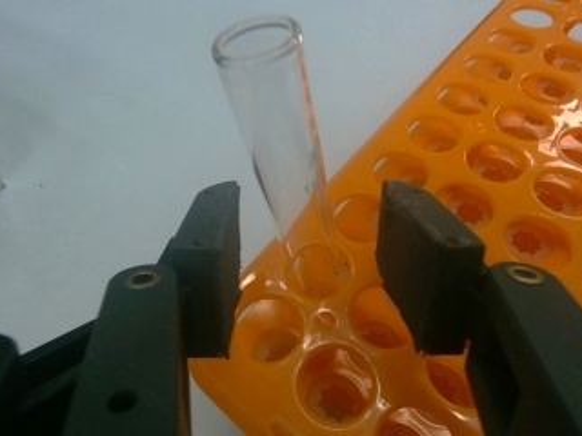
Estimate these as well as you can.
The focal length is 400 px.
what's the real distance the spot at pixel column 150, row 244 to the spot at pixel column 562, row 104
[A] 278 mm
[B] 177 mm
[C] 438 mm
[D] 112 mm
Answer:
B
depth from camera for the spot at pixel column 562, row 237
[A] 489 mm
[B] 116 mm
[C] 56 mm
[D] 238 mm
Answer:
B
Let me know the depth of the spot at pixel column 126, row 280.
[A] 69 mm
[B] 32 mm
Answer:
A
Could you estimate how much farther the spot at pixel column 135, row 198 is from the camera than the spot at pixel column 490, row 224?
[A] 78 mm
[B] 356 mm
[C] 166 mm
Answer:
A
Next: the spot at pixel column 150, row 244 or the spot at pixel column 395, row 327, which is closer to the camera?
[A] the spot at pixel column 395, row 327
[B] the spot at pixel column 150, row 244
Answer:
A
